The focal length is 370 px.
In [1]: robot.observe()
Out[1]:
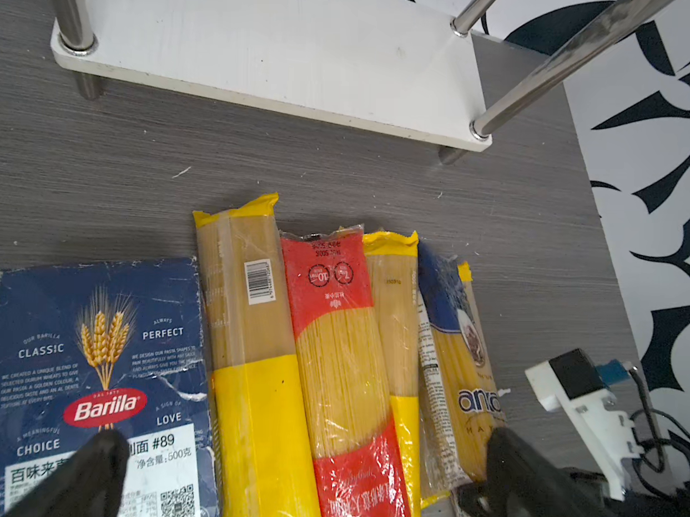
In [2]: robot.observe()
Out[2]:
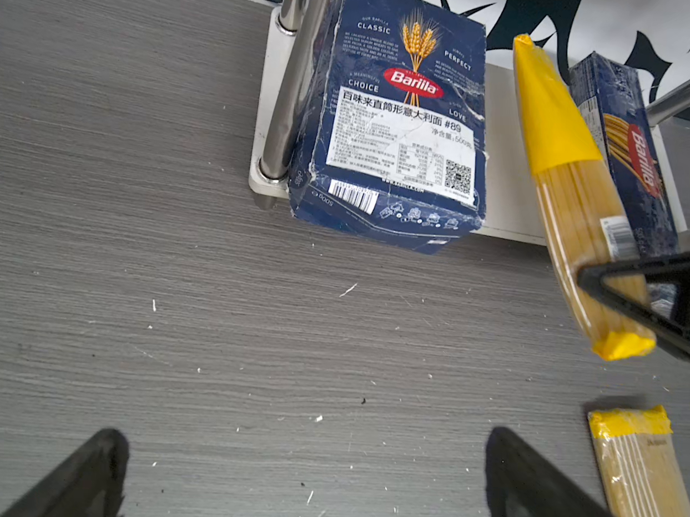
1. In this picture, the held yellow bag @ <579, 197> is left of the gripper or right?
right
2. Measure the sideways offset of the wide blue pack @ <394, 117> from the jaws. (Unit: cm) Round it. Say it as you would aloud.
right by eight centimetres
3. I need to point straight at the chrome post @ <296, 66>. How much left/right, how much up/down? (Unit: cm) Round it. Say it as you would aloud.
left by zero centimetres, up by eight centimetres
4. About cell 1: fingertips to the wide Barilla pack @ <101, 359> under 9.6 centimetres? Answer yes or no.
no
